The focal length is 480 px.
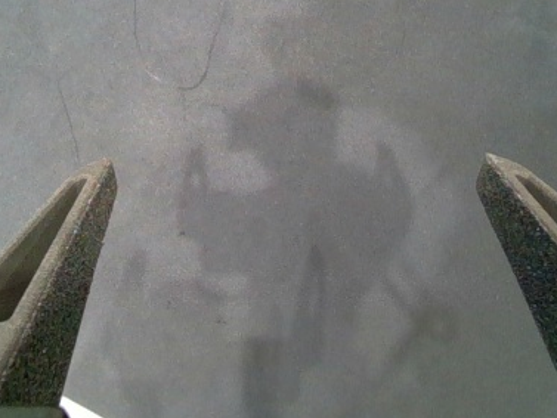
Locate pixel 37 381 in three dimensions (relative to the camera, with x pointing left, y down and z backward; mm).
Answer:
(40, 29, -79)

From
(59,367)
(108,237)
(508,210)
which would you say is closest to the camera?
(59,367)

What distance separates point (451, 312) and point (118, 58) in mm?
237

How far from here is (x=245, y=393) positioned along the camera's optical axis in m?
0.302

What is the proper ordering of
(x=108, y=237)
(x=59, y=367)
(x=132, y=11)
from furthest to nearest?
(x=108, y=237), (x=132, y=11), (x=59, y=367)

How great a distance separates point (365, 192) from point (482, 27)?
0.104m

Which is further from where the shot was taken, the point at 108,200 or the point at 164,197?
the point at 164,197

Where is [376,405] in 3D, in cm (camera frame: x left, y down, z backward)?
(-5.9, 12.1, -30.0)

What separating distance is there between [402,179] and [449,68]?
6.3 cm

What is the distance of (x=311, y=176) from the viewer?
0.881ft

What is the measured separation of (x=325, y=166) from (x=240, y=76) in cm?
6.8

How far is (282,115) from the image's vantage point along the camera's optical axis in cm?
26.1

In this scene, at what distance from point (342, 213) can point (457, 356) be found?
0.366 feet

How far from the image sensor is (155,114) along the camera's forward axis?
26.3 cm

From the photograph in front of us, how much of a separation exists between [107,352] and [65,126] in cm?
14.2

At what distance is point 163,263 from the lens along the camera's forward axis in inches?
11.17

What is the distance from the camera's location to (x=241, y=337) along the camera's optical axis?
29.3cm

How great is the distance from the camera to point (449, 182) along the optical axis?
0.874ft

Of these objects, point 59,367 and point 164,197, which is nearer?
point 59,367

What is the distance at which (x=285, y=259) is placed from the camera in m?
0.280

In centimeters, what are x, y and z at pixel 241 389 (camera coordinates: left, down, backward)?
(2.4, 11.2, -30.2)

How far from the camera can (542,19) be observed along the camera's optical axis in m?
0.245

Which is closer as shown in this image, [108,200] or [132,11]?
[108,200]
